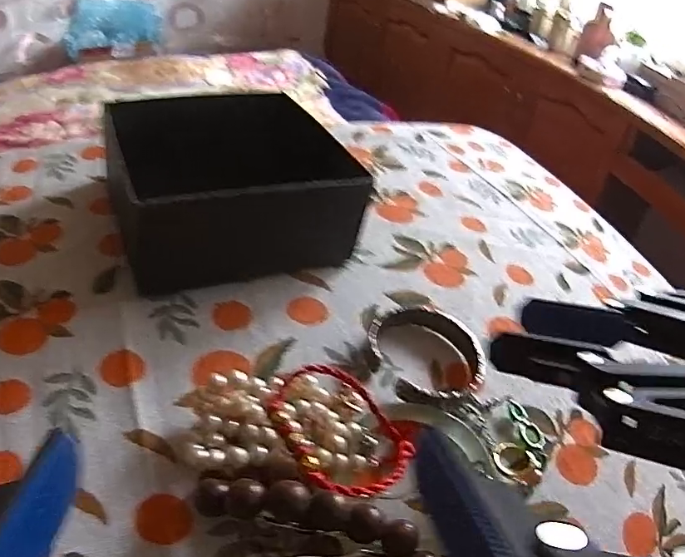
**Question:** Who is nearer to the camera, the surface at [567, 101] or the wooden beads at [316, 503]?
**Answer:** wooden beads at [316, 503]

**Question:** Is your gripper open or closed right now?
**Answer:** It looks open, with a wide gap between the blue-tipped fingers.

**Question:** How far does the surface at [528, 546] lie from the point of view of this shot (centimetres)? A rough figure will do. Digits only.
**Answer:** 7

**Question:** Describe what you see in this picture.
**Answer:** A black open-topped box sits on a table with an orange-fruit-patterned cloth, with a pile of beaded jewelry and bracelets in front of it, gripper parts at the edges, and wooden cabinets with a cluttered counter behind.

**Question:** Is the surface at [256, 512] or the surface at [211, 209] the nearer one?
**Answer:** surface at [256, 512]

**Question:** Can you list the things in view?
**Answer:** I can see a black box, a pearl-like strand, dark brown beads, a red cord bracelet, a silver-colored cuff, other jewelry, a fruit-patterned tablecloth, wooden cabinets, items on a counter and gripper parts.

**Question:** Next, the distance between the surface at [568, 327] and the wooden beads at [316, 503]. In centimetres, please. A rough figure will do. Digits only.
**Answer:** 15

